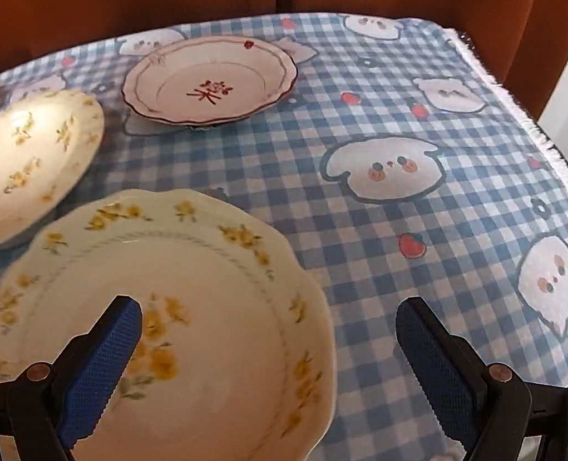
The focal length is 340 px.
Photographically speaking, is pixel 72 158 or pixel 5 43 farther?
pixel 5 43

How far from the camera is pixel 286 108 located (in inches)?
13.05

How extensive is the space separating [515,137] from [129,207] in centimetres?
41.7

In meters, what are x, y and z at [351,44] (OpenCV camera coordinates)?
(0.099, -0.260, 0.426)

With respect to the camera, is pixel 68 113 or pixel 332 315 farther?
pixel 68 113

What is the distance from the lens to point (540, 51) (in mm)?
466

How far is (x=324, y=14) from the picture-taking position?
0.44 metres

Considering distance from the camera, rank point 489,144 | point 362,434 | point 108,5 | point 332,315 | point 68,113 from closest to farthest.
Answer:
point 362,434, point 332,315, point 68,113, point 489,144, point 108,5

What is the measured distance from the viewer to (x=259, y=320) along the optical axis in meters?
0.20

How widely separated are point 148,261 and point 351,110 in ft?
0.81

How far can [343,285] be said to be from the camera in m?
0.23

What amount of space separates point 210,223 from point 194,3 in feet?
1.27

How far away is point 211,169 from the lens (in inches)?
10.95

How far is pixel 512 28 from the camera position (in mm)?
386

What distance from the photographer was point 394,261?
0.24m

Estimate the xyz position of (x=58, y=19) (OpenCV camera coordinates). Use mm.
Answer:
(-337, -313, 358)

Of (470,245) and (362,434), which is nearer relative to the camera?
(362,434)

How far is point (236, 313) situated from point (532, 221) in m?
0.28

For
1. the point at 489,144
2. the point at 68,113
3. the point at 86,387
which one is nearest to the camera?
the point at 86,387

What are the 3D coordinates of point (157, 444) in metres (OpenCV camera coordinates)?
(-0.069, 0.122, 0.156)

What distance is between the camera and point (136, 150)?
0.945 feet

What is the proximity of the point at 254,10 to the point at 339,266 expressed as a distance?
0.41 meters

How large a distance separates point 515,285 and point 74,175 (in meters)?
0.36
